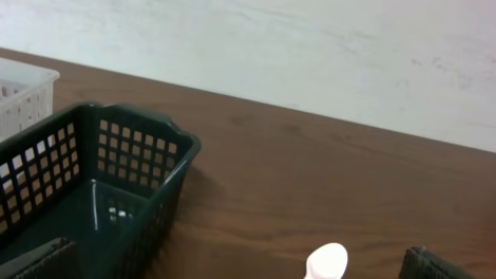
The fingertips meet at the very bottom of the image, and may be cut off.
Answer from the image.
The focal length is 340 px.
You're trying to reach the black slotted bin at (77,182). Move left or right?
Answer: left
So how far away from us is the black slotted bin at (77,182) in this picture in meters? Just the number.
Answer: 0.341
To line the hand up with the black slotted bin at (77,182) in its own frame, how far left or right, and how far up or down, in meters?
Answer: left: 0.161, down: 0.105
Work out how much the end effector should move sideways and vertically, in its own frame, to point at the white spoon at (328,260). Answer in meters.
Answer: right: 0.084, down: 0.161
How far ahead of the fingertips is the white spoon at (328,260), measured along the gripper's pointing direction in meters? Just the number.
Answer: 0.176
